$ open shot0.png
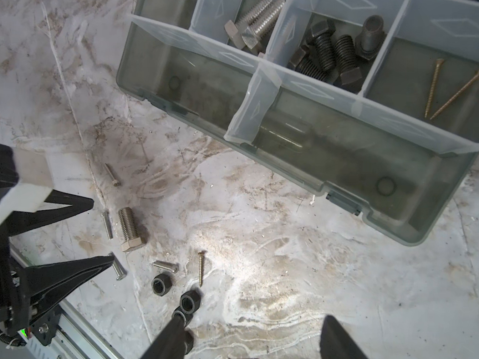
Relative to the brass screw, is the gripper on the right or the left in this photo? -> Left
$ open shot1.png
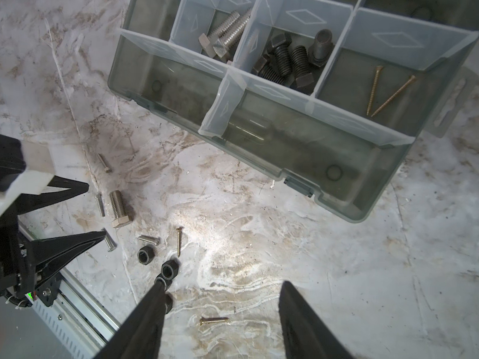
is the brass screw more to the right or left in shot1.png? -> Right
